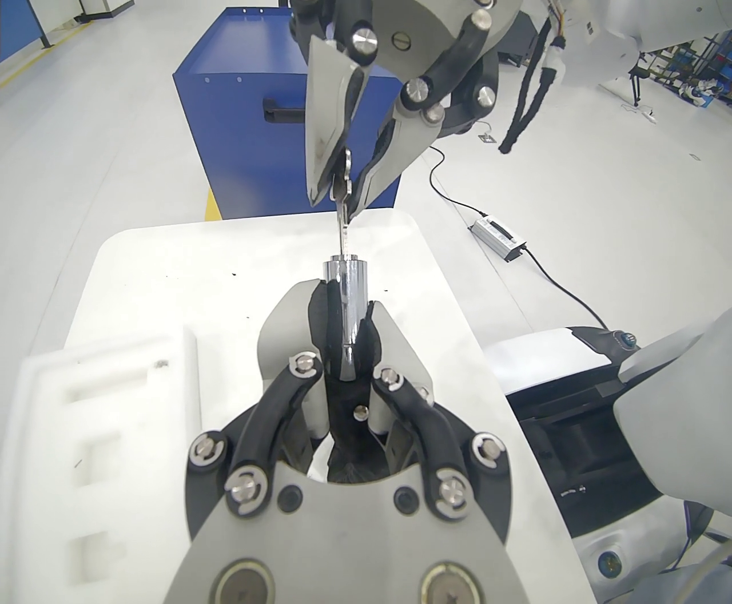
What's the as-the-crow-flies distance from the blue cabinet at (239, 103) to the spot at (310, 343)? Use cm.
51.7
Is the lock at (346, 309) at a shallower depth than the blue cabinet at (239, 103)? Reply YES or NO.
YES
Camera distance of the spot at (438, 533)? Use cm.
5.2
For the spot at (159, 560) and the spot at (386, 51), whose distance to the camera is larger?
spot at (159, 560)
